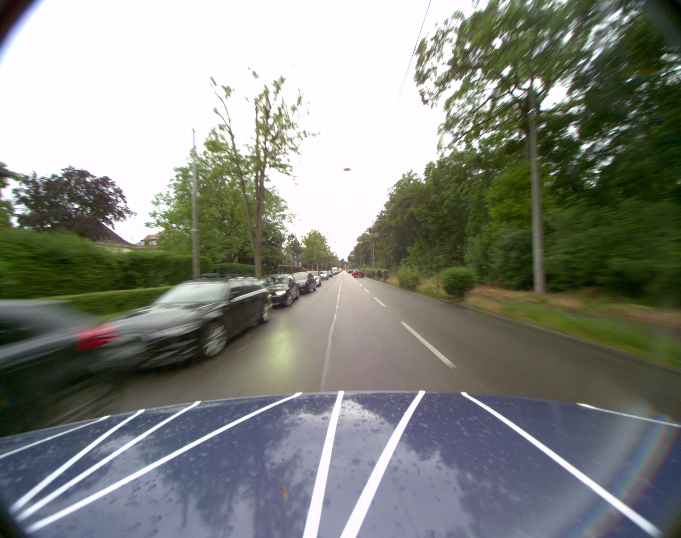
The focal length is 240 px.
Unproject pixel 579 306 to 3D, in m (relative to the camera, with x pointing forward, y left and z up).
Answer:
(9.57, -9.52, -1.40)

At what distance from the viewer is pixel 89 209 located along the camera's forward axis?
38486mm

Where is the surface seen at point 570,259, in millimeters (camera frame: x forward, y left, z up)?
(11020, -10528, 546)

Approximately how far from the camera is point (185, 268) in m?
14.5

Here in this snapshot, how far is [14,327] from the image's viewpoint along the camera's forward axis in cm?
204

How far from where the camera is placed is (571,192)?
77.6ft

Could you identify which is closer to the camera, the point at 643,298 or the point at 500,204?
the point at 643,298

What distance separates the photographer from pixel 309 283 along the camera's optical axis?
16.2m

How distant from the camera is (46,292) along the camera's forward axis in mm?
10742

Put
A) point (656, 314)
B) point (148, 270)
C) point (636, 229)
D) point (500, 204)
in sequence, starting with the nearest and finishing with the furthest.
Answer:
point (656, 314)
point (636, 229)
point (148, 270)
point (500, 204)

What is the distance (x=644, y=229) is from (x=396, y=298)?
10.0m

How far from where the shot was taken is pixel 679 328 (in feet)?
21.1

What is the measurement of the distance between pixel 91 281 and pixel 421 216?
29289 millimetres

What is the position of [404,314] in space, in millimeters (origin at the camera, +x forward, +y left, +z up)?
(8568, -2248, -1528)

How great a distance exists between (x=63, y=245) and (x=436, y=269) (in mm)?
30307

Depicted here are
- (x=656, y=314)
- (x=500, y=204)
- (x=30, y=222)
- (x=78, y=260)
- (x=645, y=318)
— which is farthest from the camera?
(x=30, y=222)

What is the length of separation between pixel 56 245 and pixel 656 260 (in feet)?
81.1

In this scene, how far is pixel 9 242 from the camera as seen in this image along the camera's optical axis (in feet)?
33.0

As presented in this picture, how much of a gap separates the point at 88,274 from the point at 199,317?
43.7 feet

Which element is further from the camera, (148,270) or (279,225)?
(279,225)

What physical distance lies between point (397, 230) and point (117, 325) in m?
47.2

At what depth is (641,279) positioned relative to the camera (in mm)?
8652
